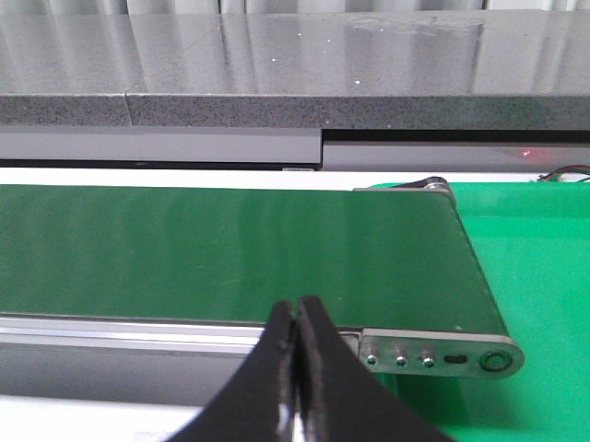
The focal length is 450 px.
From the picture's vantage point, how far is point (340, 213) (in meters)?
0.340

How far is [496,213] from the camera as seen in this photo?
0.443 metres

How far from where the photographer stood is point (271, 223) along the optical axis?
33.0 centimetres

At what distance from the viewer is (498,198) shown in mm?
438

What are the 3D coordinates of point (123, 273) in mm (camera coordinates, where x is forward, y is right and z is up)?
(286, -106, -39)

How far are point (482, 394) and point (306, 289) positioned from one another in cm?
12.9

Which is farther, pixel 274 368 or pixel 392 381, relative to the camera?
pixel 392 381

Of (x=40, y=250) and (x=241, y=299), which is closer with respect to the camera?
(x=241, y=299)

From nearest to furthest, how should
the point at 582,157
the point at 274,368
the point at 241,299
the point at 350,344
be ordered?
1. the point at 274,368
2. the point at 350,344
3. the point at 241,299
4. the point at 582,157

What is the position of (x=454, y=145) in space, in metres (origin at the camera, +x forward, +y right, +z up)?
(0.534, 0.191, 0.077)

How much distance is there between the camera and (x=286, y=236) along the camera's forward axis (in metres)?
0.316

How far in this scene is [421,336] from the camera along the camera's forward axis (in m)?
0.235

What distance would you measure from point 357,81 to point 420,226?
0.277 metres

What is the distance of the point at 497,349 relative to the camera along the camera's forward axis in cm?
23.3

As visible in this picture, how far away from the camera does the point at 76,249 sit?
0.309 meters

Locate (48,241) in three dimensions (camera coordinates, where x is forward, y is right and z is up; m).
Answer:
(0.318, -0.169, -0.022)

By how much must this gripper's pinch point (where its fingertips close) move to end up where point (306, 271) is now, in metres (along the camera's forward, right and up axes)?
(0.167, 0.006, -0.006)

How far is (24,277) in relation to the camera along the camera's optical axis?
0.285 metres

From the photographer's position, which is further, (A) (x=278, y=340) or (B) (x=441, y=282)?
(B) (x=441, y=282)

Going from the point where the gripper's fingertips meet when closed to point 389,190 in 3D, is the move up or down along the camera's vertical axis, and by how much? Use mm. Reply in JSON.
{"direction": "up", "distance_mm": 48}

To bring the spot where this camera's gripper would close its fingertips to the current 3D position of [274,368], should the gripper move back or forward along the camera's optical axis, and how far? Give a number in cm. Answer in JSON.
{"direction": "back", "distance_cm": 3.6}

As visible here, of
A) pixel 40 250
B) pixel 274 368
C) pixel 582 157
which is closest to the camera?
pixel 274 368

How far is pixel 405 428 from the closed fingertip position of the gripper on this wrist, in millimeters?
56

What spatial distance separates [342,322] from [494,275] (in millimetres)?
191

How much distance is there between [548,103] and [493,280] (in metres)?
0.230
